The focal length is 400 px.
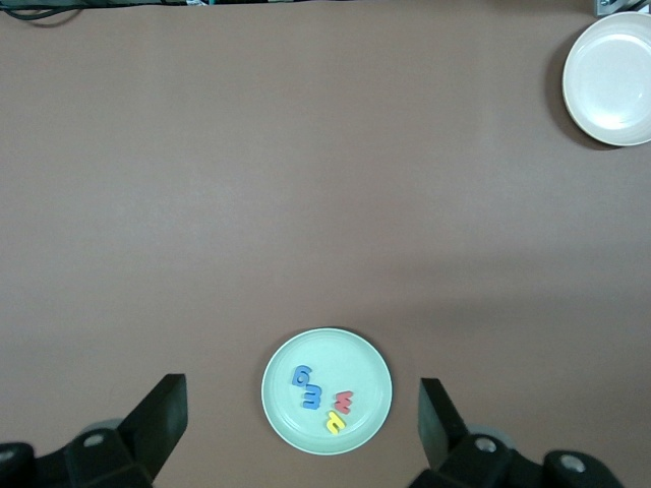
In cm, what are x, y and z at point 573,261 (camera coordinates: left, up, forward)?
(-39.4, -2.2, 63.0)

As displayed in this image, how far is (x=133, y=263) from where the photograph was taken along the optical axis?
2.003 feet

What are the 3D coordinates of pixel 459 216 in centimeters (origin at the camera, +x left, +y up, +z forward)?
(-20.6, 5.1, 62.2)

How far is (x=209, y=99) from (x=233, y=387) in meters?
0.452

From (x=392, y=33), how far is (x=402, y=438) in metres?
0.642

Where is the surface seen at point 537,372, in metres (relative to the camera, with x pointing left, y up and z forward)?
(-0.339, -0.202, 0.635)

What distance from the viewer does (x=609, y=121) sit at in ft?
2.029

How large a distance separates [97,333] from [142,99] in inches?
14.64

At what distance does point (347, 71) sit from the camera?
608 millimetres

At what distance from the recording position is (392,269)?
622mm

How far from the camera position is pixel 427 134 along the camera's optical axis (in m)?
0.615

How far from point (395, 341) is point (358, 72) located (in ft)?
1.392

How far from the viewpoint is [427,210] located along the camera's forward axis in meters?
0.620

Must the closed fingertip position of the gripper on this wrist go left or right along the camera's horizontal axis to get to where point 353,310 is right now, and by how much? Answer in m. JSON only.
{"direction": "right", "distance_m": 0.049}

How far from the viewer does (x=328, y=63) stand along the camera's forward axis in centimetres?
60.7

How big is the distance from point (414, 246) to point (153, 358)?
1.468ft

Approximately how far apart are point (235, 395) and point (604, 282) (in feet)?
2.039

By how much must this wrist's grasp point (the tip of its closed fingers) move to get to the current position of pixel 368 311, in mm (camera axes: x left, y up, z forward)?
(-73, -38, 459)

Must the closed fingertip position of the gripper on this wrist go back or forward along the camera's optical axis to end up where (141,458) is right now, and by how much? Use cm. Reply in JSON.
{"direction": "back", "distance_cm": 4.9}

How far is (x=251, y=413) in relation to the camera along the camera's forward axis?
62.5 cm

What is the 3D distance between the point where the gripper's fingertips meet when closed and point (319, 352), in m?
0.467

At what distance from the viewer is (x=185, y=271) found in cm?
61.3
